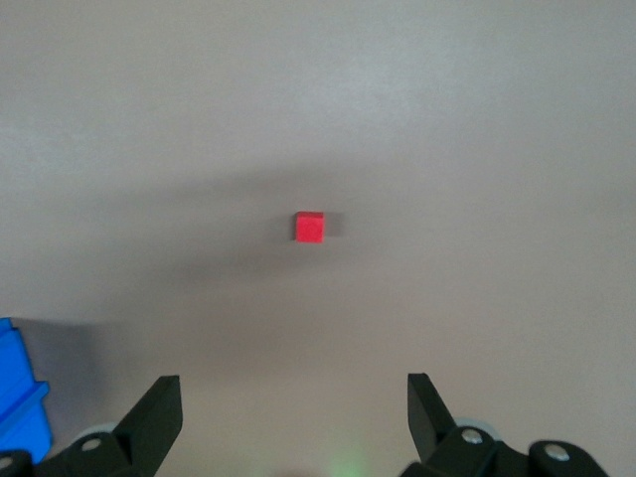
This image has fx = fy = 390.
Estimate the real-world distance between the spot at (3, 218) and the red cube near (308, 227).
roughly 43.4cm
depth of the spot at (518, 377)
Depth: 61.0cm.
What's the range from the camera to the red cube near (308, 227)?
It's about 51.2cm away.
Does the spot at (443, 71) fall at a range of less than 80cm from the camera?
yes
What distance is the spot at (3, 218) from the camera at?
Close to 53.9cm.
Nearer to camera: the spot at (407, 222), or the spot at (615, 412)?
It's the spot at (407, 222).
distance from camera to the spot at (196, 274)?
Close to 56.3cm.
